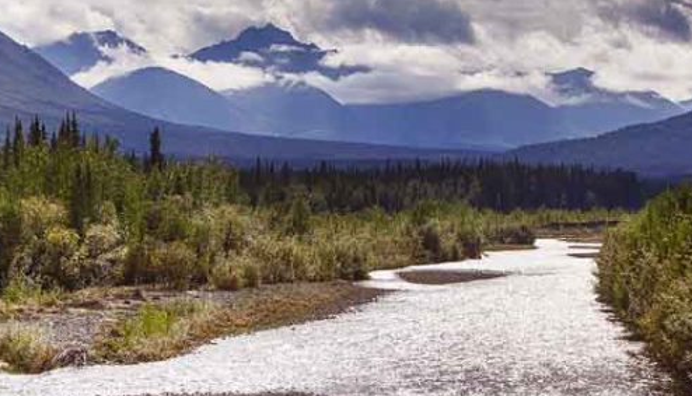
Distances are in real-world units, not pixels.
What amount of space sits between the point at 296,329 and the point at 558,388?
2209 cm

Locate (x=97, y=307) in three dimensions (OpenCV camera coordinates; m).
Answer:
(-16.88, 7.41, 60.23)

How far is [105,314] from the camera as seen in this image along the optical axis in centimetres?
5622

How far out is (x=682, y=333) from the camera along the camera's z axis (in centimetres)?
3707

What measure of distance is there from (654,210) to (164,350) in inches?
1347

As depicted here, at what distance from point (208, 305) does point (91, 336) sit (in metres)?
13.3

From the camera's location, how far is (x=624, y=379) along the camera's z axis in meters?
37.0

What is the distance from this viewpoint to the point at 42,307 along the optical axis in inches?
2283

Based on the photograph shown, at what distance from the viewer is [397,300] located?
70994 mm

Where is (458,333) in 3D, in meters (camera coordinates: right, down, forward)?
(6.36, 7.67, 51.04)

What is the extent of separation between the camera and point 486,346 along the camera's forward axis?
46275mm

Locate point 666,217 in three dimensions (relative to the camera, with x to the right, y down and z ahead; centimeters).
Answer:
(1894, 114, 5362)

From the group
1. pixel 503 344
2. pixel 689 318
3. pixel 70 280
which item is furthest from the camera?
pixel 70 280

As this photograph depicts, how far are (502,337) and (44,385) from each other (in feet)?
82.7

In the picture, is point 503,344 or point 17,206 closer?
point 503,344

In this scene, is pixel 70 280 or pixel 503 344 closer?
pixel 503 344

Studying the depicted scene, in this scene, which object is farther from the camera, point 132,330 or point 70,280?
point 70,280

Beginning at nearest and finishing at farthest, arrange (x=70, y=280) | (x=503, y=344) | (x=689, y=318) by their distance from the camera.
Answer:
(x=689, y=318) < (x=503, y=344) < (x=70, y=280)

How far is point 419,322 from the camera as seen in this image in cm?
5607

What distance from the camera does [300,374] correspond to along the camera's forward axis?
125ft

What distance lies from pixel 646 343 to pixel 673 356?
27.7ft

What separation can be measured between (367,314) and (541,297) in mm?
17127

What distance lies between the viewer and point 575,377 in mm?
37588
